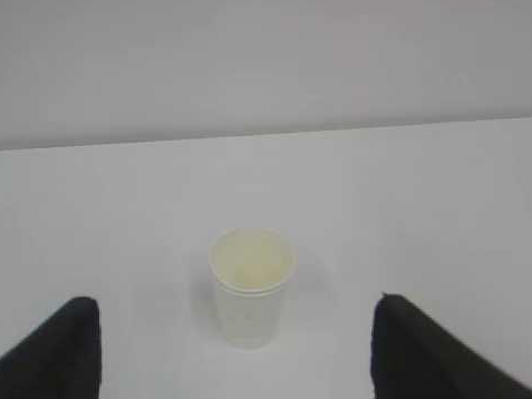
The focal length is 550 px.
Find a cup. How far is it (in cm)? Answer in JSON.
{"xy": [252, 261], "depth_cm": 49.0}
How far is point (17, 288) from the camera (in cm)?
53.2
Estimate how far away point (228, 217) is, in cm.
61.4
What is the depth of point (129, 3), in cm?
61.2
